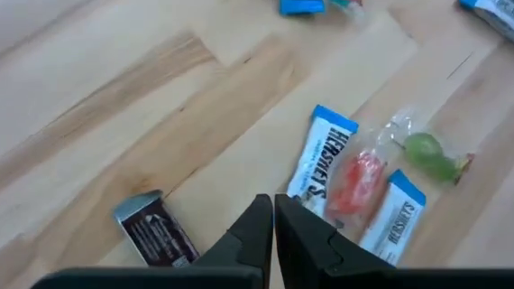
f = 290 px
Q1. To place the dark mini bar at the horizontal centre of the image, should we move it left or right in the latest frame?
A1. right

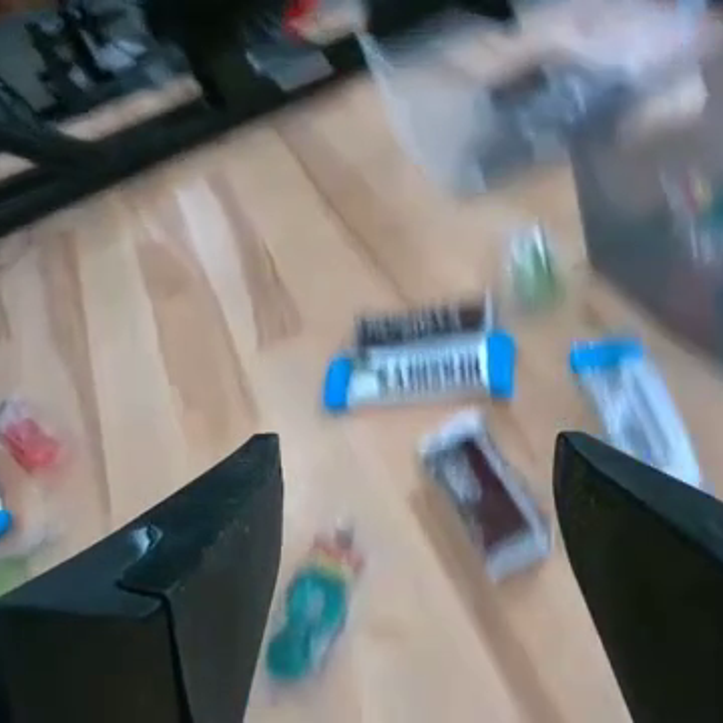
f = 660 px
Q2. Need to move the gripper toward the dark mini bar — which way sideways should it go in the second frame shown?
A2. right

